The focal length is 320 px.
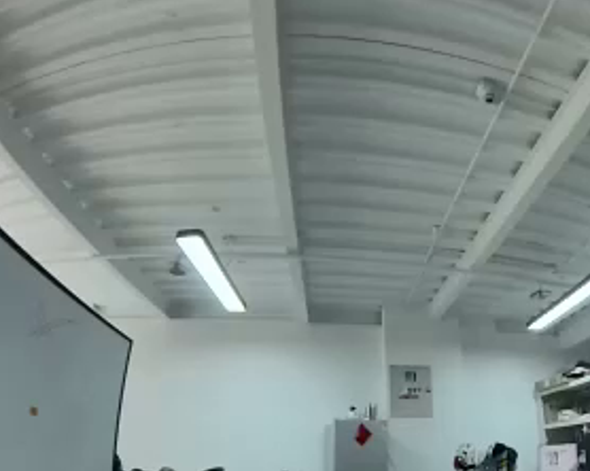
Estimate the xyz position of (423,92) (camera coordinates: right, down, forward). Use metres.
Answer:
(0.600, -0.756, 1.592)

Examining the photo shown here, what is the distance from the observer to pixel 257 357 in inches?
133.84

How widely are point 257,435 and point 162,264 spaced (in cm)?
197.7

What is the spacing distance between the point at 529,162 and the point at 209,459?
3753 millimetres

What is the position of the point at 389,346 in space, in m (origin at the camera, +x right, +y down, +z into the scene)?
(0.978, 1.140, 3.123)

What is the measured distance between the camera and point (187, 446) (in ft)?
9.451

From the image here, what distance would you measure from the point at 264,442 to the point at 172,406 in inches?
43.73

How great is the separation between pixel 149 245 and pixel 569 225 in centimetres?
352.9

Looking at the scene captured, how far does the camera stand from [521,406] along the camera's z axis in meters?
2.704

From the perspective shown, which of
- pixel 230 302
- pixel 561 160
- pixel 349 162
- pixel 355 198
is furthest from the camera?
pixel 230 302

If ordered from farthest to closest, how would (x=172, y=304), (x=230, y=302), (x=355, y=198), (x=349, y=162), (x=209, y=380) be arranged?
(x=172, y=304) → (x=209, y=380) → (x=230, y=302) → (x=355, y=198) → (x=349, y=162)

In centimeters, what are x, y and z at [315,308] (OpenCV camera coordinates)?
(22.0, 83.7, 370.4)

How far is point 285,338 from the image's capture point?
137.97 inches

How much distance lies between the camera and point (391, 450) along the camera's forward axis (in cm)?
246.4

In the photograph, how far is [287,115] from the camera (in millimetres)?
1781

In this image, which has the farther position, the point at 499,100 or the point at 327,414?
the point at 327,414

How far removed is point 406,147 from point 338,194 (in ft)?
1.882

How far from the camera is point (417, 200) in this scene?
218.9cm

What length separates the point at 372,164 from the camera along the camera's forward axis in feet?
6.636

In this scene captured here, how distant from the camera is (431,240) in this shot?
2.497 meters

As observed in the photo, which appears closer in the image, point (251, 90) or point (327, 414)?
point (251, 90)

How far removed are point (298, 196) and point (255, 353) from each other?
1.952m

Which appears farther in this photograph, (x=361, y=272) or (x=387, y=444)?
(x=361, y=272)
